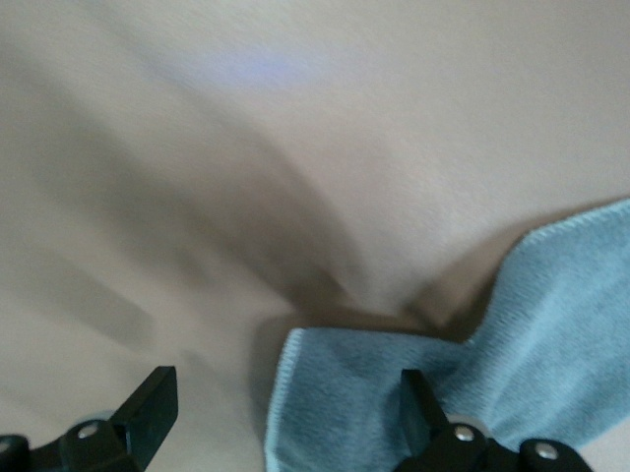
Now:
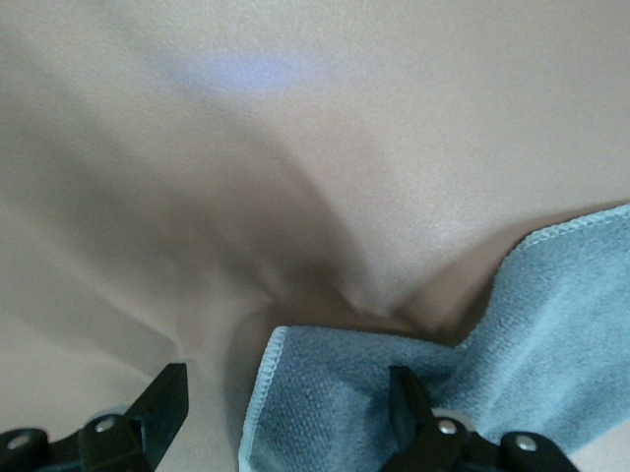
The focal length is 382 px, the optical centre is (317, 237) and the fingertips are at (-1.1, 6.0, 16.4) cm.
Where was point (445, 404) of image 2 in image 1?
[451, 396]
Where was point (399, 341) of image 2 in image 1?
[407, 339]
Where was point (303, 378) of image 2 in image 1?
[318, 375]
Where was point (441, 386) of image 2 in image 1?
[448, 380]
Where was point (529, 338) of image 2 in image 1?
[529, 332]
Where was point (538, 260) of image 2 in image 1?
[536, 258]
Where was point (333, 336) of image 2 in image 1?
[345, 336]
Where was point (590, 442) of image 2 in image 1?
[604, 432]
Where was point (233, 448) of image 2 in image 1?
[260, 441]
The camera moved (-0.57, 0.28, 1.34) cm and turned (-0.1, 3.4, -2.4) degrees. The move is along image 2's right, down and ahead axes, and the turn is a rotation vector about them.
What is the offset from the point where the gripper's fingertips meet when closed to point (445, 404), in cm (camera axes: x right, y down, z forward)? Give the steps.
Same point in image 1: (451, 396)
Lens distortion: small
With the camera's turn undone = (451, 396) rotated by (0.1, -3.4, 2.4) degrees = (419, 397)
Shift in x = 419 - 445 = -26 px
Pixels from centre = 419 - 317 = 102 px
Depth = (focal length · move right - pixels from centre · move ahead) / shift = (382 · (-0.57) - 102 · 1.34) / (-26) = (-217.74 - 136.68) / (-26) = -354.42 / (-26) = 13.6 cm
Right of the camera = (x - centre x) · depth / focal length = (445 - 317) · 13.6 / 382 = 4.6 cm
Down from the camera = (y - centre y) · depth / focal length = (404 - 237) · 13.6 / 382 = 5.9 cm
Offset = (right, down, depth) - fingertips = (4.6, 5.9, 13.6) - (-1.1, 6.0, 16.4) = (5.7, -0.1, -2.8) cm
Is that point where the fingertips would close? no
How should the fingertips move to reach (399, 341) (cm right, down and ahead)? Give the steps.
Same point in image 1: (407, 339)
Lens distortion: small
With the camera's turn undone = (407, 339) rotated by (0.1, -3.4, 2.4) degrees = (379, 340)
Shift in x = 379 - 399 = -20 px
Pixels from centre = 379 - 317 = 62 px
Depth = (focal length · move right - pixels from centre · move ahead) / shift = (382 · (-0.57) - 62 · 1.34) / (-20) = (-217.74 - 83.08) / (-20) = -300.82 / (-20) = 15.0 cm
Right of the camera = (x - centre x) · depth / focal length = (399 - 317) · 15.0 / 382 = 3.2 cm
Down from the camera = (y - centre y) · depth / focal length = (341 - 237) · 15.0 / 382 = 4.1 cm
Offset = (right, down, depth) - fingertips = (3.2, 4.1, 15.0) - (-1.1, 6.0, 16.4) = (4.3, -1.9, -1.4) cm
Is that point where the fingertips would close? no
